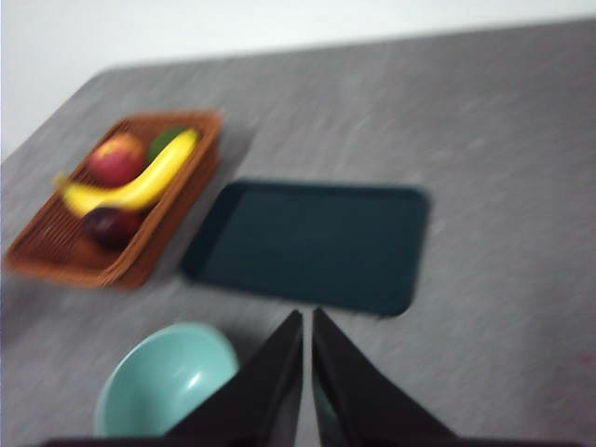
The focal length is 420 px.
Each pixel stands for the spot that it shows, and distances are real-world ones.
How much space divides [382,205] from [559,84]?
273 mm

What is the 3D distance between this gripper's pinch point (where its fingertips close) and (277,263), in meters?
0.334

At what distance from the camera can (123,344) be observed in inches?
17.62

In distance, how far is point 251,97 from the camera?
69.7 centimetres

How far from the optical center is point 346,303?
39.7 centimetres

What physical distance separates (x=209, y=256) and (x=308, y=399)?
0.677 feet

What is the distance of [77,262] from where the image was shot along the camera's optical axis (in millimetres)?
537

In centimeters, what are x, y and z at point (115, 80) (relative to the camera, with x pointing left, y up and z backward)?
(40.5, 30.2, -89.9)

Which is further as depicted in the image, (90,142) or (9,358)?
(90,142)

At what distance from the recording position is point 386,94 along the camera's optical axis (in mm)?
597

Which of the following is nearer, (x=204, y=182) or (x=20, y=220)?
(x=204, y=182)

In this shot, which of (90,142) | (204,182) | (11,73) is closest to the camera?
(204,182)

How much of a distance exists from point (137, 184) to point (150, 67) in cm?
46.7

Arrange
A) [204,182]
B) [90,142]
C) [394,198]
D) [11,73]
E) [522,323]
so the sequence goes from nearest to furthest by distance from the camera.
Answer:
[522,323] → [394,198] → [204,182] → [90,142] → [11,73]

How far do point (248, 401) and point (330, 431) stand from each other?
0.027 m

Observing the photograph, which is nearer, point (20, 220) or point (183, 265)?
point (183, 265)

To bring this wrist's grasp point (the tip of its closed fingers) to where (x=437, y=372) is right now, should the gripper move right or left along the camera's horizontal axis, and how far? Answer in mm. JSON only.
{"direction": "right", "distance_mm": 106}

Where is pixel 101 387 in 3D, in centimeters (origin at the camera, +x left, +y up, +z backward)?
(20.4, -16.5, -42.1)

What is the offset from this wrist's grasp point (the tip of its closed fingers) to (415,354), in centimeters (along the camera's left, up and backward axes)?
(-9.2, -8.2, -23.2)

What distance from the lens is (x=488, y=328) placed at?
35.3 cm

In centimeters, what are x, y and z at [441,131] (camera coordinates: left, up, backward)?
(-16.8, 11.2, -51.8)

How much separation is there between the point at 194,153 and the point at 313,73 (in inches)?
10.69

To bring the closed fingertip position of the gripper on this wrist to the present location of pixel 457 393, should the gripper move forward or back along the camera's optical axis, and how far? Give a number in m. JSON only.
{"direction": "forward", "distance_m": 0.205}

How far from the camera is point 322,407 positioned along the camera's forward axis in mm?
102

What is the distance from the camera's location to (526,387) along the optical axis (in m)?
0.317

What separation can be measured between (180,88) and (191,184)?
33.2cm

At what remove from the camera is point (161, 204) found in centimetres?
48.1
